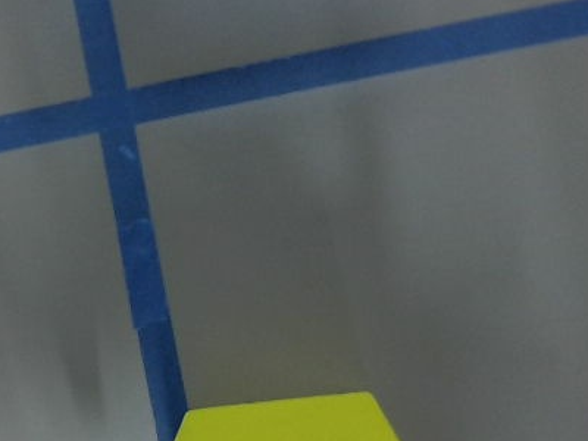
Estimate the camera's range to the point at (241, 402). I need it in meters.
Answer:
0.185 m
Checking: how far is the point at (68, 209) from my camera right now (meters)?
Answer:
0.181 m
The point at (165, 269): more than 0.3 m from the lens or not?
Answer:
no
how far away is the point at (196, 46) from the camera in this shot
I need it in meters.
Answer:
0.183 m
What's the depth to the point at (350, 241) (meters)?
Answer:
0.186 m
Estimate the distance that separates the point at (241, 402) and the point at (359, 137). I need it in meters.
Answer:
0.079 m
